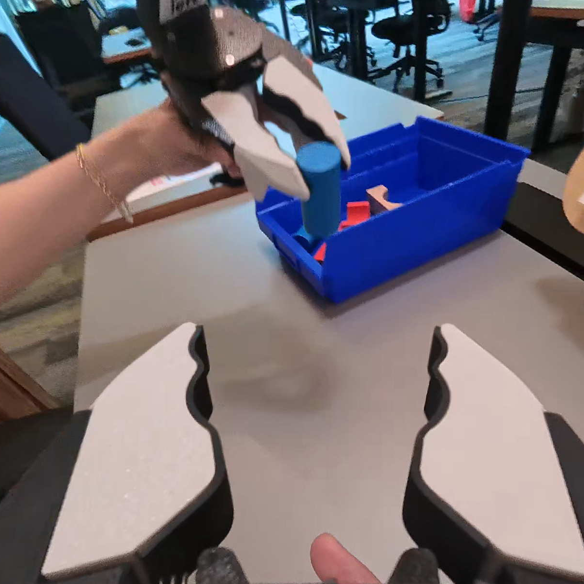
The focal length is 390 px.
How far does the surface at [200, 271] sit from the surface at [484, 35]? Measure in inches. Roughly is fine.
About 211 in
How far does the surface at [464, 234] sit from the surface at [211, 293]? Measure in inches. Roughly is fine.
About 14 in
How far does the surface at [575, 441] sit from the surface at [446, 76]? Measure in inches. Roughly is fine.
About 174 in
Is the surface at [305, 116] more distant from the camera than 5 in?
Yes
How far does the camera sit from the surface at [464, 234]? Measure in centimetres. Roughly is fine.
About 51 cm
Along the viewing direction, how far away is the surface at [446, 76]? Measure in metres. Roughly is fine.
About 3.79 m
